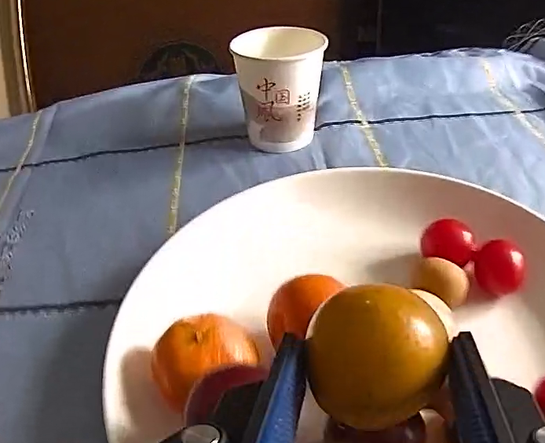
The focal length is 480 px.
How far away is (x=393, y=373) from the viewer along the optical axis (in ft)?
0.338

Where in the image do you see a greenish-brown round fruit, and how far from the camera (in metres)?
(379, 355), 0.104 metres

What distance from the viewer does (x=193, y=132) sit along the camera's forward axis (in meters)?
0.411

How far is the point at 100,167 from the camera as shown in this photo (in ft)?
1.254

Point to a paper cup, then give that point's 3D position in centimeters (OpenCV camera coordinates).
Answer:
(279, 89), at (0.3, -9.4, 33.8)

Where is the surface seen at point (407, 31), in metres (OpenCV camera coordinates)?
(0.310, -0.465, 1.073)

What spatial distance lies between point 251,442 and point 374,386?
0.035 meters

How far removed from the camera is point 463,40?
1.085 meters

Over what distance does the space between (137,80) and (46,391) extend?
104.4 centimetres

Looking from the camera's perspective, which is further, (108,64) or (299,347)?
(108,64)

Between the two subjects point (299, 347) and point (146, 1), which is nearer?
point (299, 347)

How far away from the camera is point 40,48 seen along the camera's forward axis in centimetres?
104.7

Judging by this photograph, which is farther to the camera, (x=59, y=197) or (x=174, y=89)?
(x=174, y=89)

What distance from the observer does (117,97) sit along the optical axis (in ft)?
1.497

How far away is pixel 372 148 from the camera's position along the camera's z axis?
0.376 m

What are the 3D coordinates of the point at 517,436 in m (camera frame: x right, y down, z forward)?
(0.042, 0.039, 0.073)

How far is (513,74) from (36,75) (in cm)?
108.4

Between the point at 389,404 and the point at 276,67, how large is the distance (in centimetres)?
26.6

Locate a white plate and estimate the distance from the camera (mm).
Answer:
[242,253], 270 mm

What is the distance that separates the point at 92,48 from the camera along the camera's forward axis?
1.080 metres
